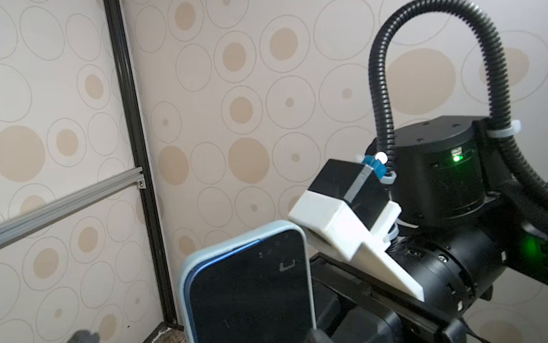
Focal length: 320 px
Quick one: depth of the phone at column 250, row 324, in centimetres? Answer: 17.0 centimetres.
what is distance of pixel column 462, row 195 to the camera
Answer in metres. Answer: 0.255 metres.
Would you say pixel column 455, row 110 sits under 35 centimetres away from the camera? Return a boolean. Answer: False
